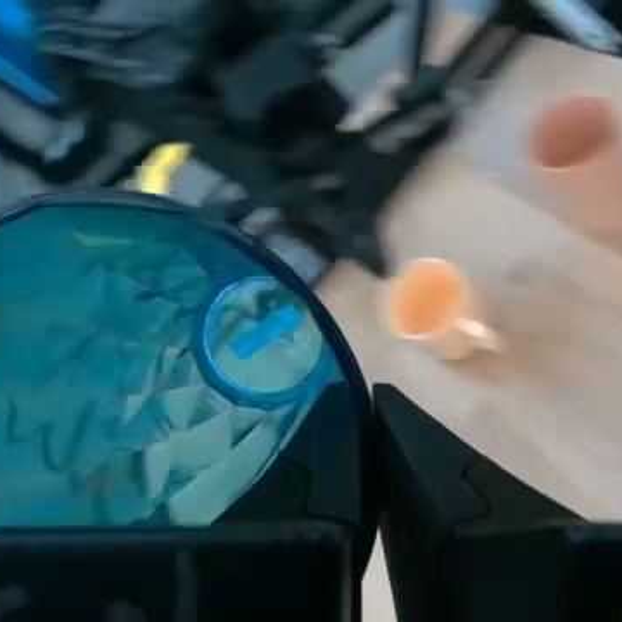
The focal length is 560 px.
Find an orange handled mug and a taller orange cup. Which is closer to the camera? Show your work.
Orange handled mug: pixel (432, 304), depth ≈ 59.8 cm
Taller orange cup: pixel (577, 145), depth ≈ 51.5 cm
Depths: 51.5 < 59.8
Closer: taller orange cup
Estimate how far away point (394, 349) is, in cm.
66.0
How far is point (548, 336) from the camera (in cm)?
55.3
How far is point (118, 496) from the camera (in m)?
0.129
